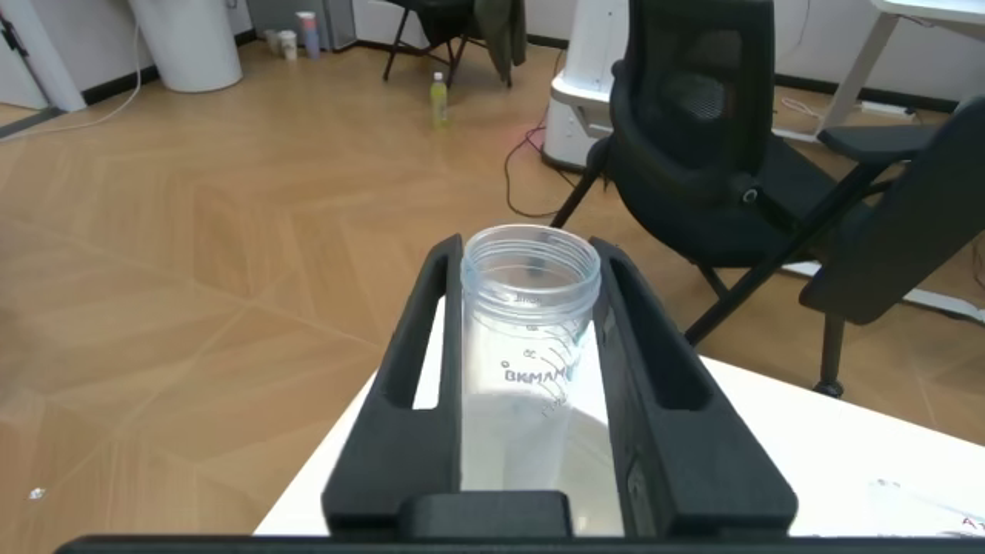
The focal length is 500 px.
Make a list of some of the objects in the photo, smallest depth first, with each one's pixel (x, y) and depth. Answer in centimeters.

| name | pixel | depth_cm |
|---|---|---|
| white desk | [831, 453] | 22.5 |
| black chair | [691, 153] | 78.0 |
| yellow-green bottle | [437, 91] | 193.3 |
| white trash bin | [191, 43] | 211.1 |
| white power strip | [899, 113] | 230.5 |

